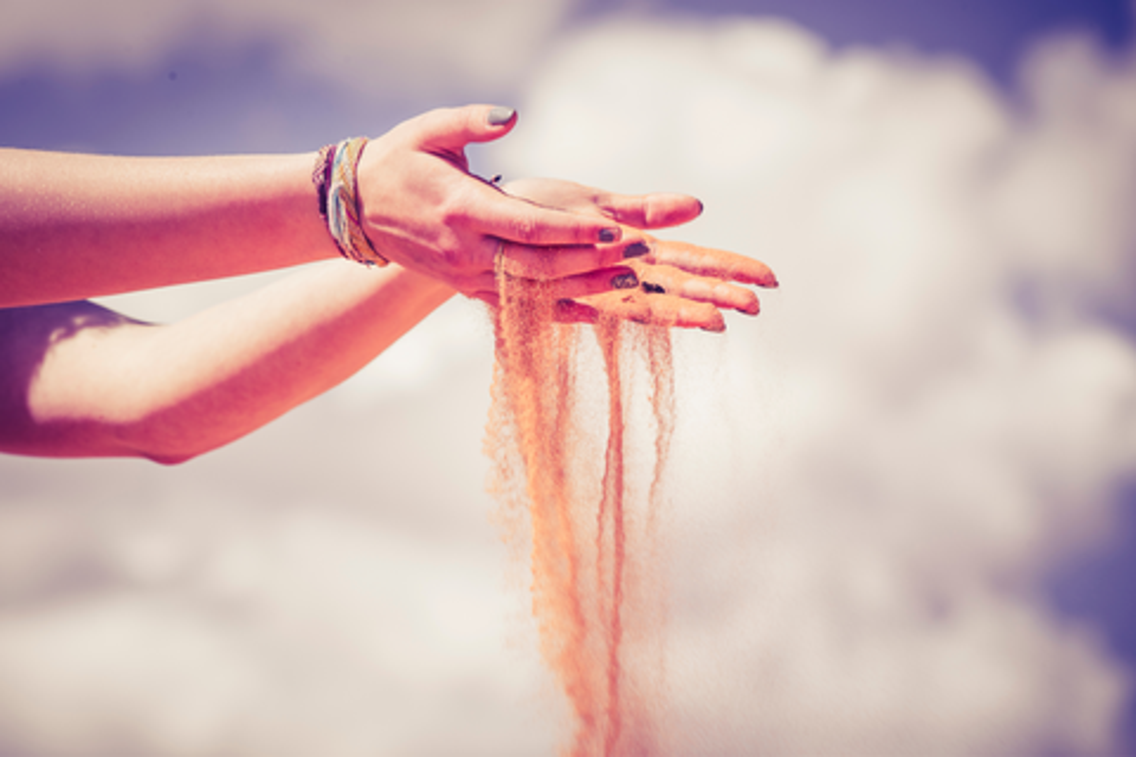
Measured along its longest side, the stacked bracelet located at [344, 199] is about 0.07 m.
